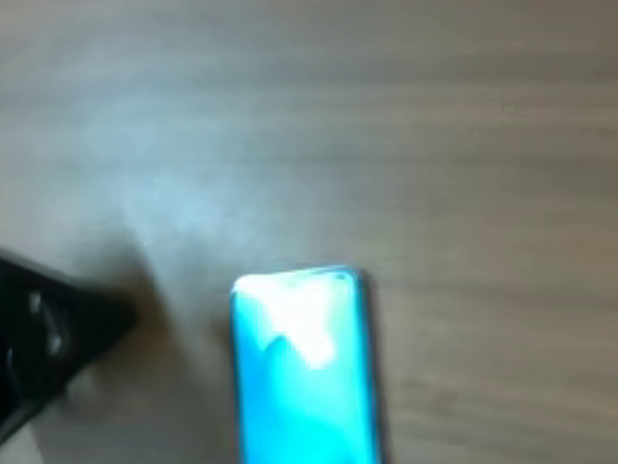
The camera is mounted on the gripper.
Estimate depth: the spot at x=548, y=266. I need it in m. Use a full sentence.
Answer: The camera sees the spot at x=548, y=266 at a depth of 0.341 meters.
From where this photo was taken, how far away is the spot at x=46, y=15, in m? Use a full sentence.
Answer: The spot at x=46, y=15 lies at roughly 0.475 meters from the camera.
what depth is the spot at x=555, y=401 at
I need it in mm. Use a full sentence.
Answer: The camera sees the spot at x=555, y=401 at a depth of 331 millimeters.
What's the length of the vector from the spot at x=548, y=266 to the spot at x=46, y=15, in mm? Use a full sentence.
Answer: As the crow flies, the spot at x=548, y=266 to the spot at x=46, y=15 is 334 millimeters.
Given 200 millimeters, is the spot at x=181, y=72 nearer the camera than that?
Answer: nope
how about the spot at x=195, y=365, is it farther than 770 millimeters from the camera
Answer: nope
